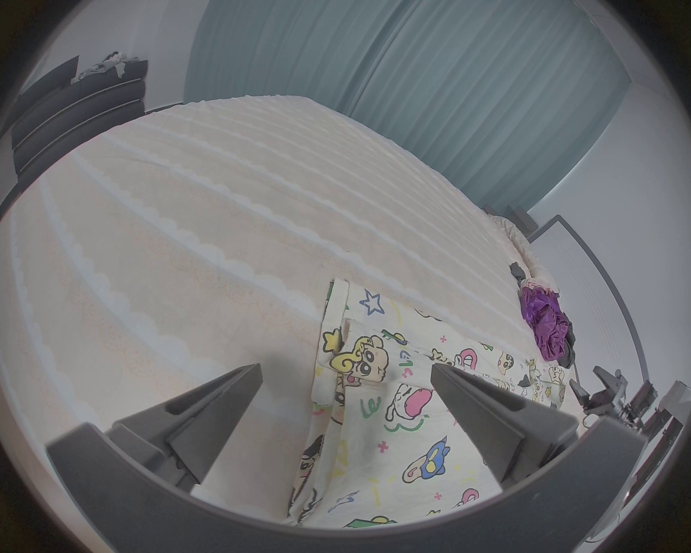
Which one is deeper in the image, the spot at pixel (470,308) or the spot at pixel (447,182)?
[A] the spot at pixel (447,182) [B] the spot at pixel (470,308)
A

Is the spot at pixel (445,348) nearer to the camera than the spot at pixel (416,276), or the other way round?
[A] the spot at pixel (416,276) [B] the spot at pixel (445,348)
B

Depth of the spot at pixel (224,241) from the viewer?
[A] 14.6 centimetres [B] 7.2 centimetres [C] 10.2 centimetres
A

Which would the camera see as farther away: the spot at pixel (449,167) or the spot at pixel (231,407)?
[A] the spot at pixel (231,407) [B] the spot at pixel (449,167)
B

The spot at pixel (470,308) and the spot at pixel (447,182): distance?
[A] 25.4 centimetres [B] 48.8 centimetres [C] 93.7 centimetres
C

Estimate, in the real 3D scene, the distance from the spot at pixel (231,407) to the spot at pixel (224,241).
[A] 57.2 centimetres [B] 13.4 centimetres [C] 21.8 centimetres [D] 35.3 centimetres
B

